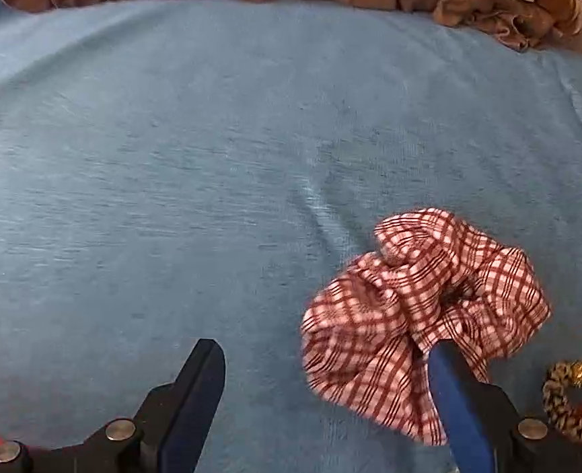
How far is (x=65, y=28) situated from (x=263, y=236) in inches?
8.25

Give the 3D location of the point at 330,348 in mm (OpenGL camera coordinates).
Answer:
(12, -35, -124)

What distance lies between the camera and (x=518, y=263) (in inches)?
5.13

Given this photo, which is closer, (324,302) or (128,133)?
(324,302)

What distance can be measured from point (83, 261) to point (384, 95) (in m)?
0.169

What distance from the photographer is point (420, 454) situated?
0.129 metres

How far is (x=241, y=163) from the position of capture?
0.595 ft

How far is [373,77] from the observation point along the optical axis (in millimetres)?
218

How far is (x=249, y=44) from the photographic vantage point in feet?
0.736

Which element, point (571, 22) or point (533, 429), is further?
point (571, 22)

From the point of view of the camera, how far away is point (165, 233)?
0.163 meters

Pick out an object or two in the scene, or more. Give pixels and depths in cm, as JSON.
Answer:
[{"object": "red checked scrunchie", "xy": [418, 308], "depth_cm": 12.3}, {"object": "blue sheet", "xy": [129, 165], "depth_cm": 17.7}]

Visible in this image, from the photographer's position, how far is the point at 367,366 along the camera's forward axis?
124 mm

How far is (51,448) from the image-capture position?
0.118 meters

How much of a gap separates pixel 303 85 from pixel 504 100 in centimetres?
12.6

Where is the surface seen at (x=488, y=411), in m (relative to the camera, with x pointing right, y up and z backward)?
(0.040, -0.036, -0.073)

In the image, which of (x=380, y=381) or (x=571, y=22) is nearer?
(x=380, y=381)

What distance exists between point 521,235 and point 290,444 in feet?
0.457
